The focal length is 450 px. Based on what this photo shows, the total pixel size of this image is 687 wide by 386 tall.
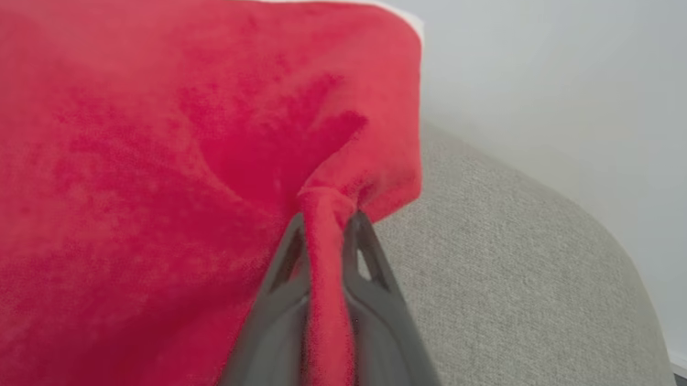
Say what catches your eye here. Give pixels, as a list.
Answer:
- garment (376, 134)

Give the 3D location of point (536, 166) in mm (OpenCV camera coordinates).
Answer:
(189, -26, 436)

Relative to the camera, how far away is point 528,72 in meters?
0.367

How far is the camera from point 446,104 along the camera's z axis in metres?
0.403

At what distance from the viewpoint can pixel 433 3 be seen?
34.0 centimetres

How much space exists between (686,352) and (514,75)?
567 millimetres

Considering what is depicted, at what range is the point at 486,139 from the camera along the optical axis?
16.63 inches

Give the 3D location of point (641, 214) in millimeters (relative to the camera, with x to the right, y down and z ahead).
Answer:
(310, 22, 456)

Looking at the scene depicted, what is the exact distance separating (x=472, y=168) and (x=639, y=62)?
20.2cm

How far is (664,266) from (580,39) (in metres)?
0.327

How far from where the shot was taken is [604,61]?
0.349 meters

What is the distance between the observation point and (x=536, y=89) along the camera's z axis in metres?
0.376

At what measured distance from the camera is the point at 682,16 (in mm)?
315

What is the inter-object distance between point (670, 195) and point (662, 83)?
0.137 m

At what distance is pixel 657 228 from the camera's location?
1.533 ft
